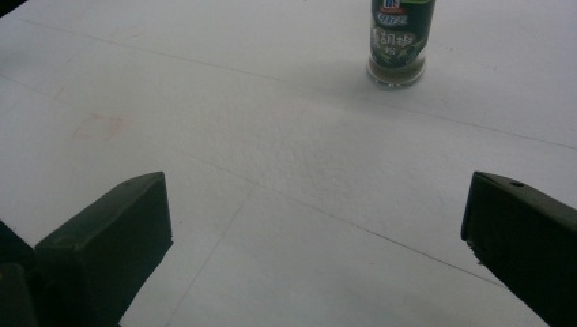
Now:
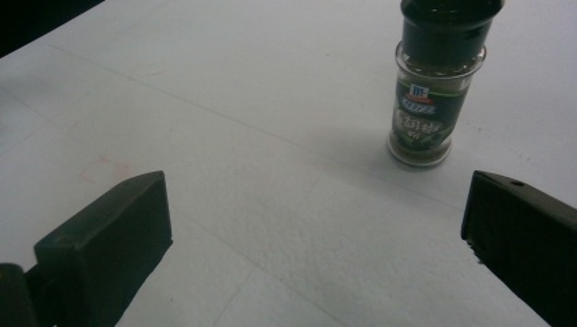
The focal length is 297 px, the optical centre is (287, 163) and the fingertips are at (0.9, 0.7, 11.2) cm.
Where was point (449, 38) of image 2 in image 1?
out of view
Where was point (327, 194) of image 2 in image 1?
[315, 118]
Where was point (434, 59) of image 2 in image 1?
out of view
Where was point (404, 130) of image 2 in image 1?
[381, 47]
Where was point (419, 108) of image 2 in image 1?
[392, 21]
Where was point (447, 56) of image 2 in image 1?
out of view
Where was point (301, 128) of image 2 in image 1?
[286, 67]
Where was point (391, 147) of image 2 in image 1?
[371, 71]
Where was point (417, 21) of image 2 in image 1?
out of view
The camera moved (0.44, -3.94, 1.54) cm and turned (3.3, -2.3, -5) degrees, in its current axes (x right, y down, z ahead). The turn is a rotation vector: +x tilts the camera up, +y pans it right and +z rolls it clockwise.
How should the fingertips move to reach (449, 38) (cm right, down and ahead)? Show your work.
Match in image 1: out of view, so can't triangulate
Estimated depth ≈ 13.2 cm
Right of the camera = (x - centre x) * depth / focal length = (449 - 287) * 13.2 / 297 = 7.2 cm
Down from the camera = (y - centre y) * depth / focal length = (38 - 163) * 13.2 / 297 = -5.6 cm
Offset = (right, down, depth) - fingertips = (7.2, -5.6, 13.2) - (0.9, 0.7, 11.2) = (6.3, -6.3, 2.0) cm
Between the fingers? no
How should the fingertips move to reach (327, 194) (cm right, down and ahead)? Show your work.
Match in image 1: (315, 118)
Lens distortion: small
With the camera's turn undone = (315, 118) rotated by (-3.3, 2.3, 5) degrees = (330, 138)
Disparity in y = 138 - 194 = -56 px
Pixels from centre = 138 - 163 = -25 px
Depth = (focal length * move down - pixels from centre * move ahead) / disparity = (297 * (-3.94) - (-25) * 1.54) / (-56) = (-1170.18 - (-38.5)) / (-56) = -1131.68 / (-56) = 20.2 cm
Right of the camera = (x - centre x) * depth / focal length = (327 - 287) * 20.2 / 297 = 2.7 cm
Down from the camera = (y - centre y) * depth / focal length = (194 - 163) * 20.2 / 297 = 2.1 cm
Offset = (right, down, depth) - fingertips = (2.7, 2.1, 20.2) - (0.9, 0.7, 11.2) = (1.8, 1.4, 9.0) cm
Between the fingers? no
